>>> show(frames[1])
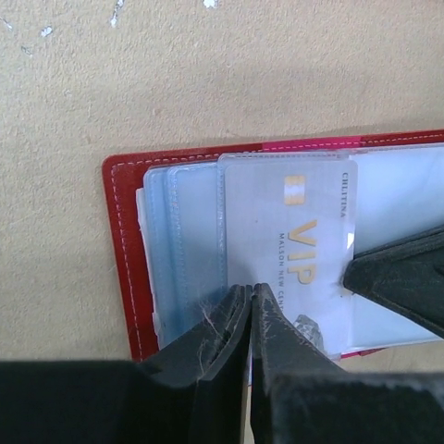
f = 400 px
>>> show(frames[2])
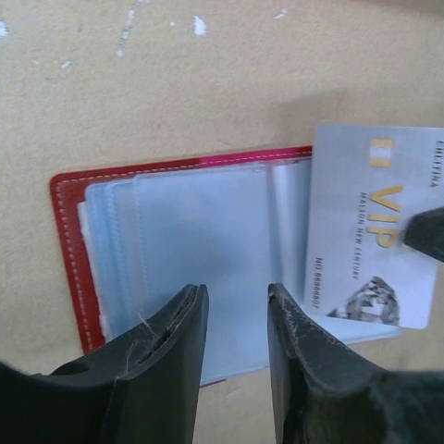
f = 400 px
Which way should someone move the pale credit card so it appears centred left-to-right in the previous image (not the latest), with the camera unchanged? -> left
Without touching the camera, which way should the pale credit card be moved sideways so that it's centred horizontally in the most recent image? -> left
